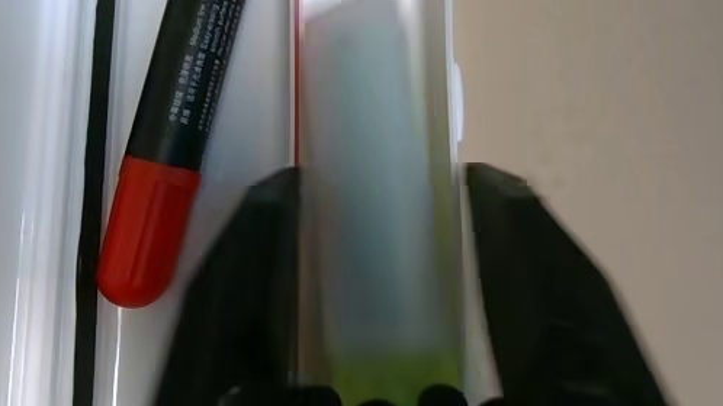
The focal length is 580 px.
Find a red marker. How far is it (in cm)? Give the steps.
Position in the image: (158, 176)
Edges: (155, 49), (225, 69)
Apparent size = sqrt((225 - 155)^2 + (69 - 49)^2) = 73 px
True size: about 1.7 cm
Distance = focal length * true size / apparent size = 580 * 1.7 / 73 = 13.5 cm
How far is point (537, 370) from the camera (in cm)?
7.3
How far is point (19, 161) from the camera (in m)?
0.123
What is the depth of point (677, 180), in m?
0.142
